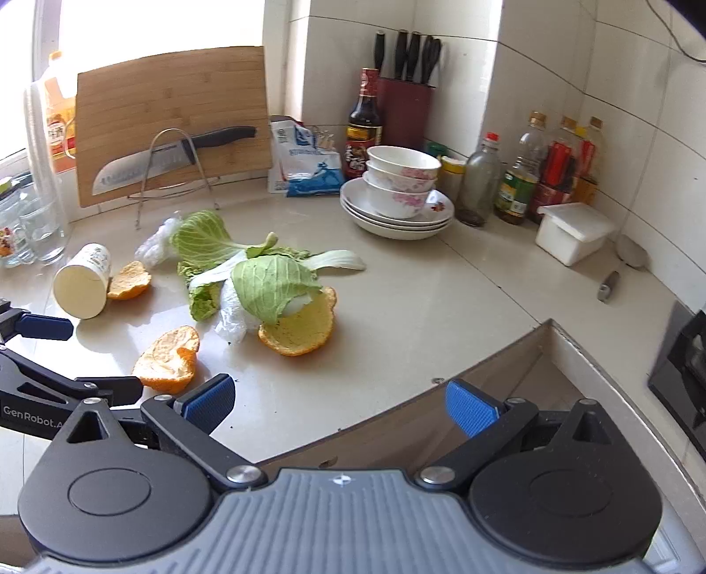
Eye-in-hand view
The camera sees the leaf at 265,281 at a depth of 28 centimetres.
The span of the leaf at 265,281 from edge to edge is 6 centimetres.
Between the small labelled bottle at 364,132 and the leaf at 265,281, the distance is 44 centimetres.
